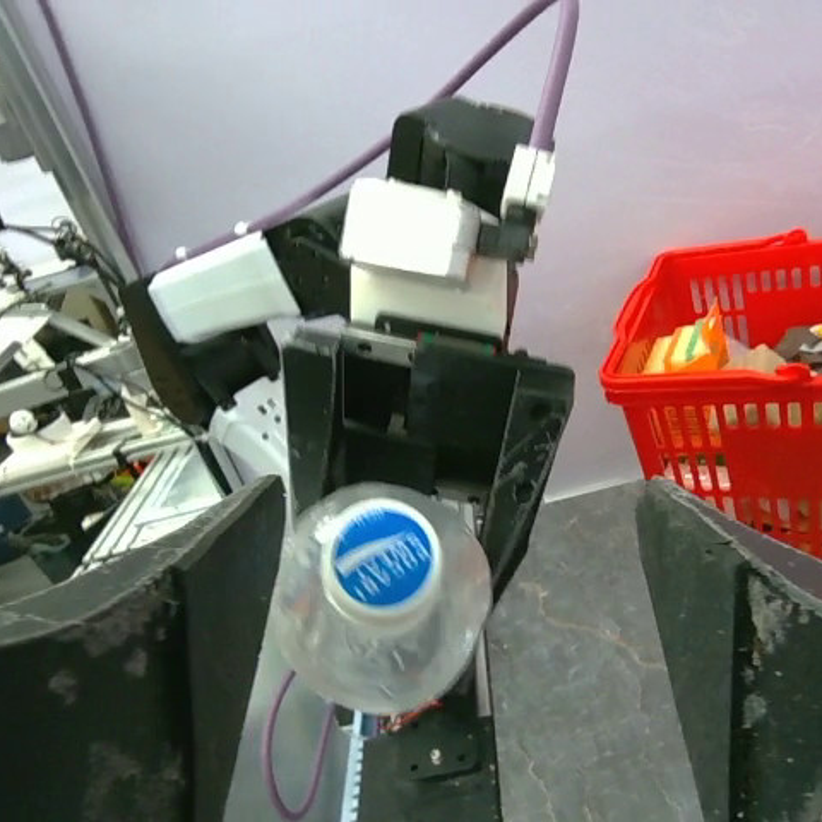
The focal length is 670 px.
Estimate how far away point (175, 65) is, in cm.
66.5
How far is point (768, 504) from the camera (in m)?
0.581
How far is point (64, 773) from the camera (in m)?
0.067
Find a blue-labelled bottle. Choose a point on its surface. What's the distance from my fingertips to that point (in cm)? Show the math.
Where the fingertips would meet: pixel (460, 492), depth ≈ 14.9 cm
Blue-labelled bottle: pixel (382, 598), depth ≈ 17.1 cm
Forward = object depth - fingertip depth = 17.1 - 14.9 = 2.2 cm
Right of the fingertips ≈ -2.0 cm
Down from the fingertips ≈ 3.0 cm
Straight-line distance = sqrt(forward^2 + right^2 + down^2) = sqrt(2.2^2 + (-2.0)^2 + 3.0^2) = 4.2 cm
